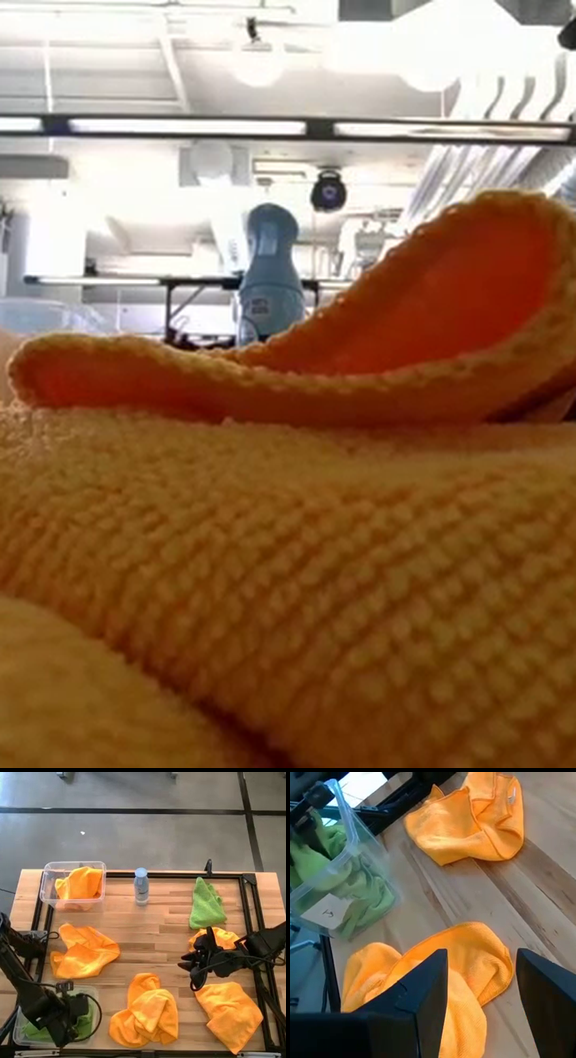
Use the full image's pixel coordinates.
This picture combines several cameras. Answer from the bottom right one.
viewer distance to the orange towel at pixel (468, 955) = 354 millimeters
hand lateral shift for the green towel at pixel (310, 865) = left by 223 millimeters
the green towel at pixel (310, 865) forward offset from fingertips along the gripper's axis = 265 millimeters
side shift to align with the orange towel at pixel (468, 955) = left by 1 millimeter
